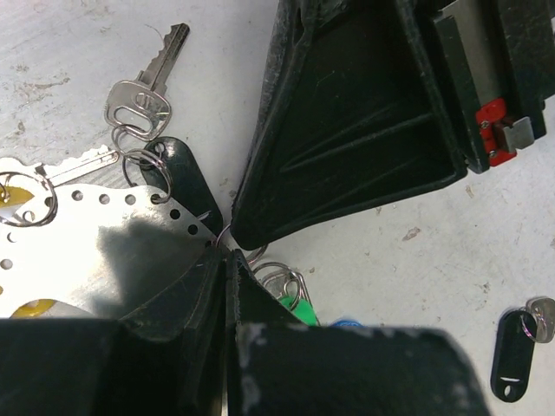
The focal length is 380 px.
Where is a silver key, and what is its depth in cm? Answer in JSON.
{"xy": [136, 95], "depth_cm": 15.2}
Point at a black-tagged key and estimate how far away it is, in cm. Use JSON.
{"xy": [514, 344], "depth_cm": 19.5}
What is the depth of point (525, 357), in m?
0.197
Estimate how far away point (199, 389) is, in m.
0.061
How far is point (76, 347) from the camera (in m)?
0.032
